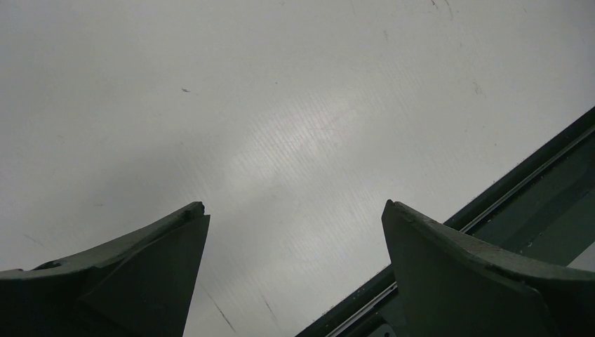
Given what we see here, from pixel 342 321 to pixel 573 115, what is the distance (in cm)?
41.6

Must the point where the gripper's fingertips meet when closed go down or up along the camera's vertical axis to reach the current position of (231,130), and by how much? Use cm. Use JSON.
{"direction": "up", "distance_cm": 5.7}

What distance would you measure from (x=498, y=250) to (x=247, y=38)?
0.287 meters

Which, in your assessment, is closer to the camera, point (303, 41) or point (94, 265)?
point (94, 265)

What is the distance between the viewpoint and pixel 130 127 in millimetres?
276

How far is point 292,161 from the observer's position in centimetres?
31.5

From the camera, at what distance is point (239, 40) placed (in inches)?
11.82

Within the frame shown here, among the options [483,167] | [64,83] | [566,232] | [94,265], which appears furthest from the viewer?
[566,232]

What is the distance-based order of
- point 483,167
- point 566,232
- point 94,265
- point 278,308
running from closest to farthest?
1. point 94,265
2. point 278,308
3. point 483,167
4. point 566,232

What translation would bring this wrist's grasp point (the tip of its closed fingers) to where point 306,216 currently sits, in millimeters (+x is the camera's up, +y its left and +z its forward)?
(-30, -6, 170)

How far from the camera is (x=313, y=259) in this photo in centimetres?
32.2

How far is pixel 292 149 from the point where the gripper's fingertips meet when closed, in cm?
17.0

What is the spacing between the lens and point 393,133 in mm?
343

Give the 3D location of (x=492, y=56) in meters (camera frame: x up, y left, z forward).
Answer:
(0.143, -0.239, 0.378)

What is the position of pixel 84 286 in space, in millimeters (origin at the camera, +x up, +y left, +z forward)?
(-24, 46, 63)

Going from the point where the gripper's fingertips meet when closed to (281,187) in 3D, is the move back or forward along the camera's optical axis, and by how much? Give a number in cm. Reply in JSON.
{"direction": "forward", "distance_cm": 16.3}

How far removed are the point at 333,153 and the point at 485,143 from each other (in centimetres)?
20.2

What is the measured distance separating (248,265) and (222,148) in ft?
0.391

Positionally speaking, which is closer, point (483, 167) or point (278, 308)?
point (278, 308)

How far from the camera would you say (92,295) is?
0.065 metres

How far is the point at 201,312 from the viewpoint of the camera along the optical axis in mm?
293

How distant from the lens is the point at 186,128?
11.37 inches

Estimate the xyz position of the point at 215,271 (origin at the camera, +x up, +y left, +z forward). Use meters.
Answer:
(-0.098, 0.084, 0.296)

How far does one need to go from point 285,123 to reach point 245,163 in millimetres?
58

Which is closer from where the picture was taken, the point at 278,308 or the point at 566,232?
the point at 278,308

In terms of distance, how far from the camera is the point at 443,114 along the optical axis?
0.360 metres

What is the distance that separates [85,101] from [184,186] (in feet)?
0.371
